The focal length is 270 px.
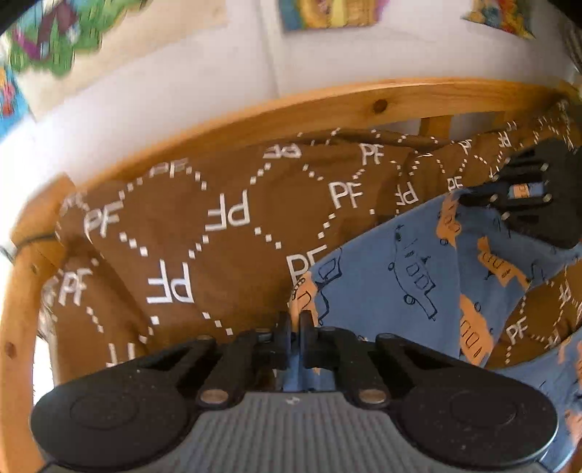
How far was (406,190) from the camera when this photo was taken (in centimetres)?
28.1

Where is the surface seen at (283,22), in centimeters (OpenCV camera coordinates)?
(-1.0, -30.8, 26.2)

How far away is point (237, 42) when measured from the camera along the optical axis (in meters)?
0.273

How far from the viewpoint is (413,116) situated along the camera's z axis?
32.5cm

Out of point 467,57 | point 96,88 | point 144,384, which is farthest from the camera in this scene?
point 467,57

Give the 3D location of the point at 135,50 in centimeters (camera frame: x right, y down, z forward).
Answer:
(-20.5, -26.9, 23.4)

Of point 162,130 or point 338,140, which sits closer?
point 338,140

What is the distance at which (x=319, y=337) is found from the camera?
0.100 m

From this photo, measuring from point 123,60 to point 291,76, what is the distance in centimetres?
24.5

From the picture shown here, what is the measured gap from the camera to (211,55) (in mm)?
280

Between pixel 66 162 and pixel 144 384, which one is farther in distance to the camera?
pixel 66 162

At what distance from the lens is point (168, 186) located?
0.212 metres

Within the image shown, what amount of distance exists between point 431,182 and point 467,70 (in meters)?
0.308

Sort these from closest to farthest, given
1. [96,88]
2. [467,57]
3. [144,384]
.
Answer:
1. [144,384]
2. [96,88]
3. [467,57]

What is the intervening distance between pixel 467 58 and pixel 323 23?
29.0 centimetres

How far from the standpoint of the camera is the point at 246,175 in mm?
236

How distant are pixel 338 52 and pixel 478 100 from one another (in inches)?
9.52

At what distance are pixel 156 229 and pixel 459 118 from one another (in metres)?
0.458

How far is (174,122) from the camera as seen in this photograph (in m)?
0.344

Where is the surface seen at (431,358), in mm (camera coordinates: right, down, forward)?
(47, 35, 77)

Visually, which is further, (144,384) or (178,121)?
(178,121)

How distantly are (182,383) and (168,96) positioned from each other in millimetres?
385

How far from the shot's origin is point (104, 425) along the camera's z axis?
4.2cm
